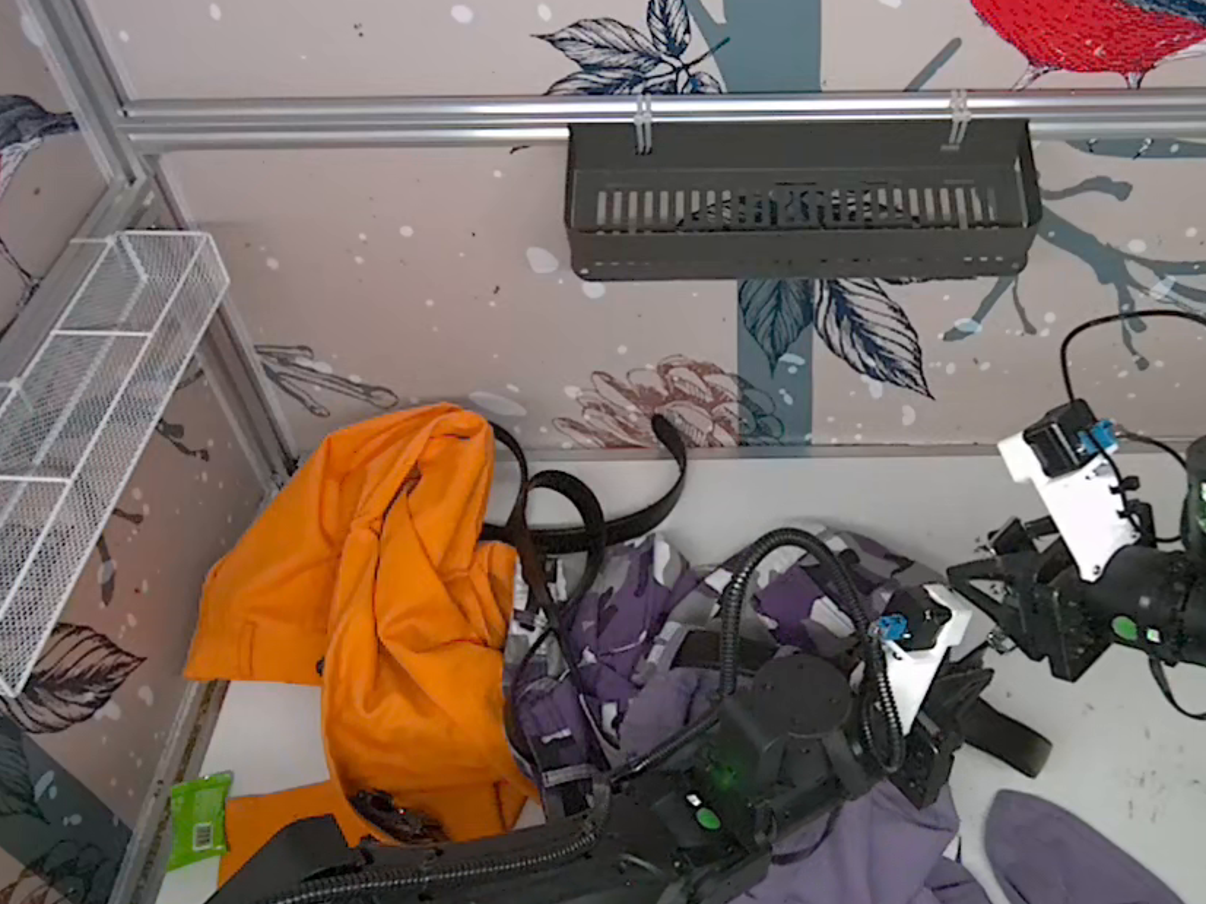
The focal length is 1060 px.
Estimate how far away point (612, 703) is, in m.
0.934
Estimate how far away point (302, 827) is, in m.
0.472
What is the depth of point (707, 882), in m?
0.598
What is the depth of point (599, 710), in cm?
92.8
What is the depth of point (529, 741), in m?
0.909
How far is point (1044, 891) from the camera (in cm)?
87.1
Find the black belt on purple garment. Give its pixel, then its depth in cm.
(926, 779), 66.5 cm
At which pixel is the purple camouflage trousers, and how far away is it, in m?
(619, 650), 0.975 m
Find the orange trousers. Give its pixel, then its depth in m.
(378, 580), 0.964 m
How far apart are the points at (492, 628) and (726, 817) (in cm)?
45.6
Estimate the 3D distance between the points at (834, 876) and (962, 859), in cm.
16.6
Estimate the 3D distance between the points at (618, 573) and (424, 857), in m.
0.552
